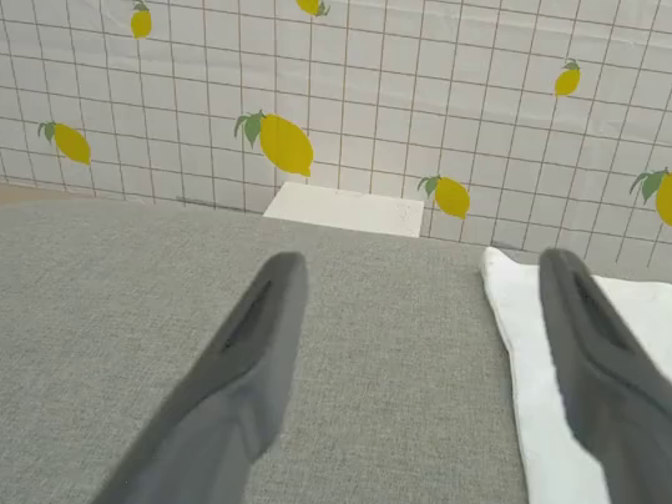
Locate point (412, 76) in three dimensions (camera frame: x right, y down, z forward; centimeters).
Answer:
(10.5, -24.5, 83.3)

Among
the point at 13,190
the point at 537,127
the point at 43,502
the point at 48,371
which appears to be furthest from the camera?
the point at 13,190

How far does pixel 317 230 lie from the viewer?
42.7cm

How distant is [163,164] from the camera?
38.79 inches

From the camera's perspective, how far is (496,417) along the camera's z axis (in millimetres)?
266

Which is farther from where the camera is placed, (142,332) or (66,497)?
(142,332)

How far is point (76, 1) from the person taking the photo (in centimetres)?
87.0

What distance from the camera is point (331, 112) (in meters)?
0.884

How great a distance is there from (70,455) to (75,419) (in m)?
0.019

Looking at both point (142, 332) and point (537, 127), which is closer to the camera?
point (142, 332)

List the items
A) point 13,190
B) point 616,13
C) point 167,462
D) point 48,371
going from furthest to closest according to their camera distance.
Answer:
point 13,190 > point 616,13 > point 48,371 > point 167,462

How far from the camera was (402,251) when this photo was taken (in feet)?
1.305

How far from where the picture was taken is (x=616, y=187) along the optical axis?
33.65 inches

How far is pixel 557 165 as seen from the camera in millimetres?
855

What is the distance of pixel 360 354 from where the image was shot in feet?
0.986

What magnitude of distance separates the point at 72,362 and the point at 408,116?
0.658m

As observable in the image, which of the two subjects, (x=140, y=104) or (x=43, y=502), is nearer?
(x=43, y=502)

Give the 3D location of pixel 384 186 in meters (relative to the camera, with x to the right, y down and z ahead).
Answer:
(0.074, -0.102, 0.930)

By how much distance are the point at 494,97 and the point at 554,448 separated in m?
0.660

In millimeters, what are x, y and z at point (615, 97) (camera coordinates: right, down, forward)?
(379, -211, 790)

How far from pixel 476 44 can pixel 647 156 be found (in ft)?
0.962

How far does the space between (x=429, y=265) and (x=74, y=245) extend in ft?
0.737

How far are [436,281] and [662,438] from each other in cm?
29.4
